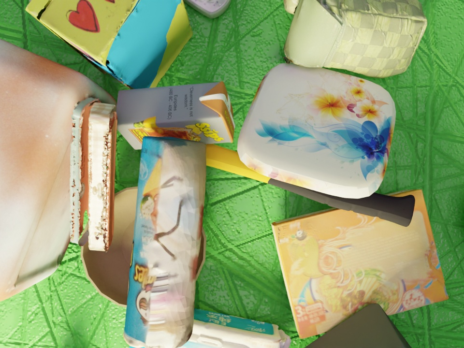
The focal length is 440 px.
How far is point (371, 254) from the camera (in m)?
0.542
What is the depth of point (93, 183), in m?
0.450
